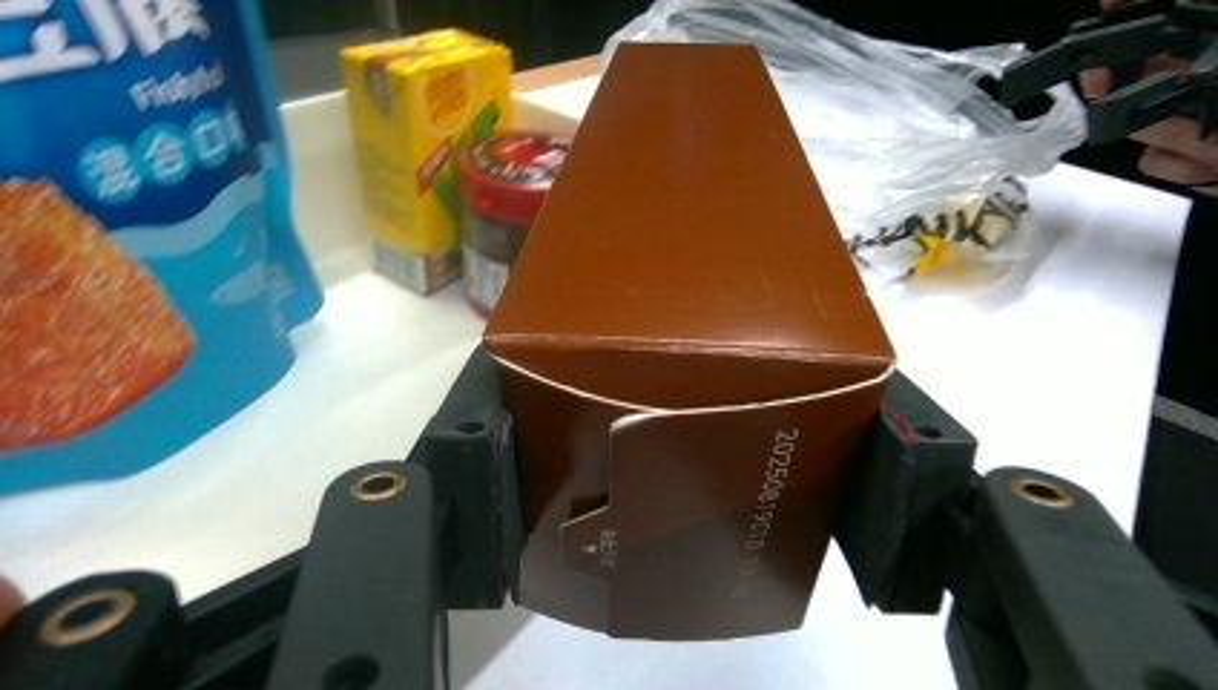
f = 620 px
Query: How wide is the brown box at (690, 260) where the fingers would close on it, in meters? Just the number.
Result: 0.051
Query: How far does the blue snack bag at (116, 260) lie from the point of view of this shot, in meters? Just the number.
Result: 0.179
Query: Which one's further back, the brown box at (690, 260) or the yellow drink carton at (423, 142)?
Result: yellow drink carton
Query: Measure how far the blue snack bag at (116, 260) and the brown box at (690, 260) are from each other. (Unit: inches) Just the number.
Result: 7.1
